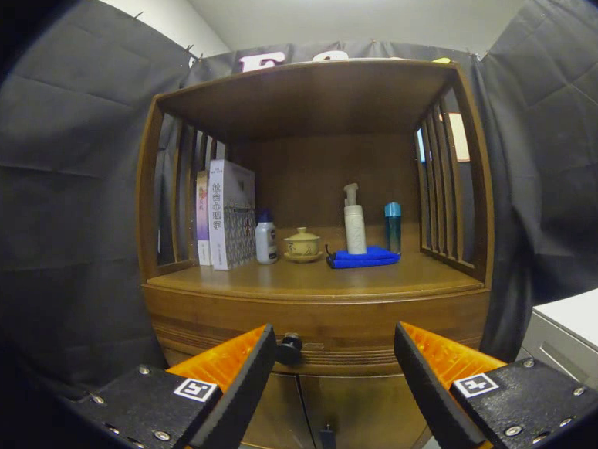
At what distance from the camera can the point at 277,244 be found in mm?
662

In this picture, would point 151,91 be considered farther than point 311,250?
Yes

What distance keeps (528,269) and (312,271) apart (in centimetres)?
94.4

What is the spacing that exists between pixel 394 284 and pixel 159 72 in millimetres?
1483

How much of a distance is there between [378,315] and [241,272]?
27.4cm

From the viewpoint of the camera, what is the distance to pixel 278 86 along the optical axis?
0.369m

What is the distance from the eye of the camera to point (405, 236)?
0.603 meters

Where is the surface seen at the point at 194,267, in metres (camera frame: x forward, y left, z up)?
(0.500, 0.225, -0.104)

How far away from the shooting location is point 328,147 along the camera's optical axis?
2.102 feet

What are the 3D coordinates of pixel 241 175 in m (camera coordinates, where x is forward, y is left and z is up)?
(0.564, 0.134, 0.129)

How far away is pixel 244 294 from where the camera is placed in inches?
12.69

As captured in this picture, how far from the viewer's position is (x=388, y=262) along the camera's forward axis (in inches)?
18.04

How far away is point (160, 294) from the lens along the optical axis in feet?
1.136

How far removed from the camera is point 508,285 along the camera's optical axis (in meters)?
0.824

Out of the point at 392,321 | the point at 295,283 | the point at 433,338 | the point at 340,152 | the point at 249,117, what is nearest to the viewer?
the point at 433,338

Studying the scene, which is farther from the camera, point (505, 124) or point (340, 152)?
point (505, 124)

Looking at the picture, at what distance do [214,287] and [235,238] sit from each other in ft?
0.621

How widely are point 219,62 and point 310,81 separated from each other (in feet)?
4.053

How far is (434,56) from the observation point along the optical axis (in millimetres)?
1004

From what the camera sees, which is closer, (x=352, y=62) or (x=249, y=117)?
(x=352, y=62)

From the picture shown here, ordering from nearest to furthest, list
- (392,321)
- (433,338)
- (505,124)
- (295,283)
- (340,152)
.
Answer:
1. (433,338)
2. (392,321)
3. (295,283)
4. (340,152)
5. (505,124)

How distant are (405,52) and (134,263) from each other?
1.843 metres

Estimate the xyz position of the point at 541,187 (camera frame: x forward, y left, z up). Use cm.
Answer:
(61.9, -91.4, 16.2)
